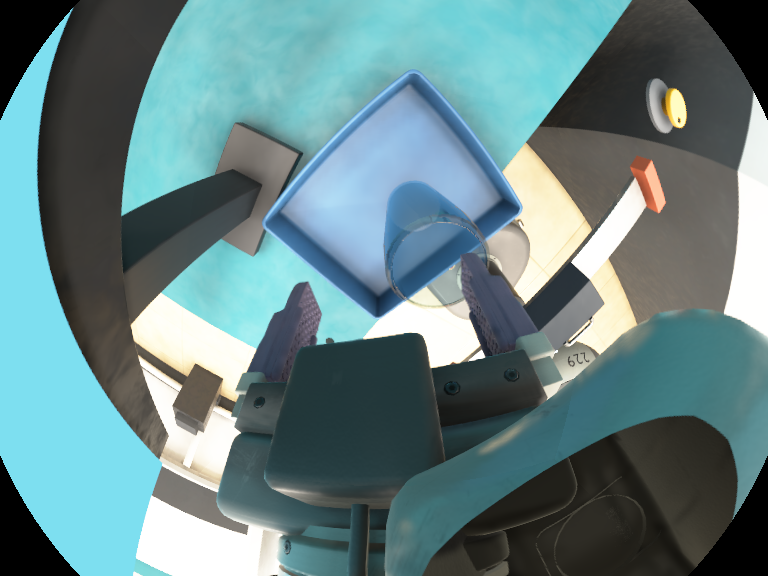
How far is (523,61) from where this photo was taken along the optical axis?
191 millimetres

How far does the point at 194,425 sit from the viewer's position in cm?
140.1

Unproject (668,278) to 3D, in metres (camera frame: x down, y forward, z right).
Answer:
(-0.038, 0.540, 1.136)

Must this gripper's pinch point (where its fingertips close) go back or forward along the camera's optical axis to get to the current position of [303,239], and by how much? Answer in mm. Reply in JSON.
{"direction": "forward", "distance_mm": 155}

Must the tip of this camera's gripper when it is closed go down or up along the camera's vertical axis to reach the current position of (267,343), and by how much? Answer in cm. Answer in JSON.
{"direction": "down", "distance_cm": 2.8}

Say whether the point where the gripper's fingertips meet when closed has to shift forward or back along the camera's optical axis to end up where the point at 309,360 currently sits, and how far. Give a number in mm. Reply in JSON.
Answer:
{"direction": "back", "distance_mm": 105}

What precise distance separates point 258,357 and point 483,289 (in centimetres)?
10.9

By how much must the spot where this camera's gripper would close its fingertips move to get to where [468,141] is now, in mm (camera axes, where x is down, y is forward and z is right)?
(-161, 78, 92)

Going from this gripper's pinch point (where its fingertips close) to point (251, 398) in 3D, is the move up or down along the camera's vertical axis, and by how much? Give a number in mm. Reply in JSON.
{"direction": "down", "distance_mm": 39}

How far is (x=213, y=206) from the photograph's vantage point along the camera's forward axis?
0.181 metres

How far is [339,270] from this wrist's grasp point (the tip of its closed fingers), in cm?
19.2

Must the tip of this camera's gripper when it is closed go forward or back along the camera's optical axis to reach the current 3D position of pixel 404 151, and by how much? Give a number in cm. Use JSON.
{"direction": "forward", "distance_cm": 10.8}

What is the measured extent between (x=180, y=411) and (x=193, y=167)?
6.874ft

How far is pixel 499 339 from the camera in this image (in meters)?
0.088

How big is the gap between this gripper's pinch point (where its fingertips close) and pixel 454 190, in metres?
0.200

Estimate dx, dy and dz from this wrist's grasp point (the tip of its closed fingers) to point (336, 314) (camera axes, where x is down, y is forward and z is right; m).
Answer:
(0.045, 0.248, -0.079)

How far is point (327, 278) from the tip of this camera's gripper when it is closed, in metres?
0.163

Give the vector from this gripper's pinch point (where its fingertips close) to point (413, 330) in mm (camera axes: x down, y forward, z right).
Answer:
(254, 1322, 174)

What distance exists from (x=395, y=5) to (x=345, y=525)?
402 millimetres

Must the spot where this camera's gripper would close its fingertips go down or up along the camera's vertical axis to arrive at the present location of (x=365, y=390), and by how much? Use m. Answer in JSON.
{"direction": "down", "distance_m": 0.021}
